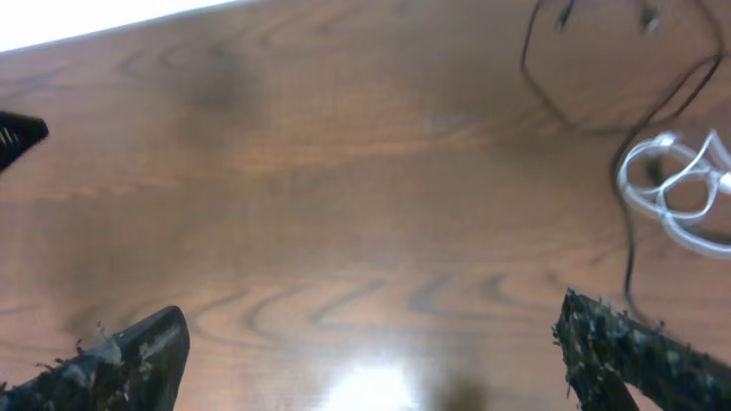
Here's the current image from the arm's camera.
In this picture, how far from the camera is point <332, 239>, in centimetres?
Roughly 53.1 cm.
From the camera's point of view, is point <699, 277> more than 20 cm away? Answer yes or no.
Yes.
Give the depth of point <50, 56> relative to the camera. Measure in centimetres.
Roughly 74.7 cm.
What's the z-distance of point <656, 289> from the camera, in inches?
Roughly 17.1 in.
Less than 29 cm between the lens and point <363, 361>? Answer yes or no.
No.
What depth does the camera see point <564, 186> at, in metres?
Roughly 0.487 m.
